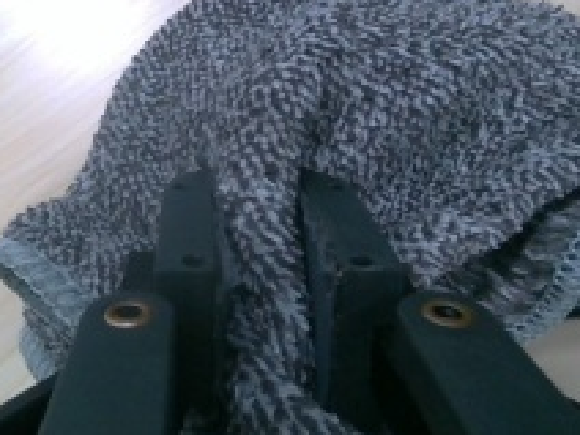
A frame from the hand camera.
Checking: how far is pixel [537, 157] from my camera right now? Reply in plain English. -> Depth: 0.100 m.
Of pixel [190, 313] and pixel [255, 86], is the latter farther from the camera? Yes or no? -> yes
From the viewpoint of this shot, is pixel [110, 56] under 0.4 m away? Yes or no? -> yes
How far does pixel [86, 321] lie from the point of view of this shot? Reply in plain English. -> Approximately 0.066 m.
